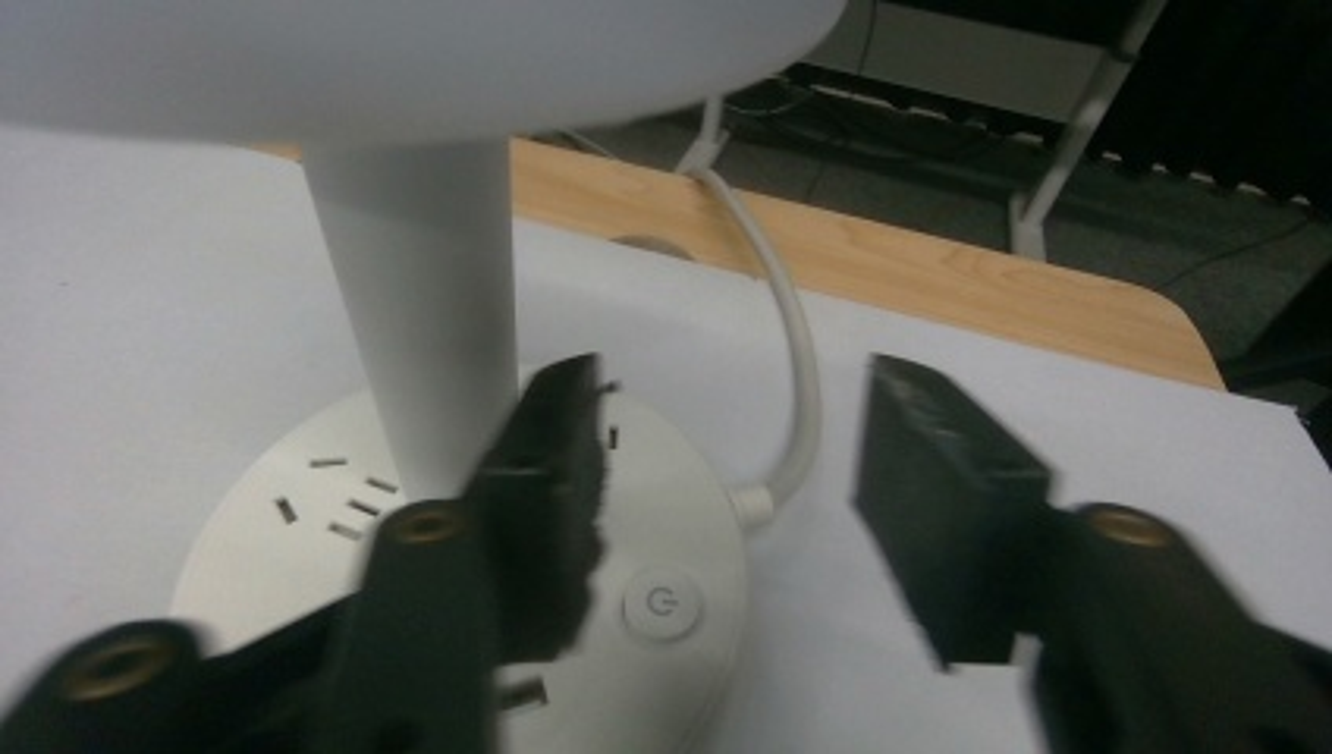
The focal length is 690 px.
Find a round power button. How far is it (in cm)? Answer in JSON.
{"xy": [661, 604], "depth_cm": 13.9}
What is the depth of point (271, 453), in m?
0.155
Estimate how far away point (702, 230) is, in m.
0.330
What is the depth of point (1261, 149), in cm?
159.3
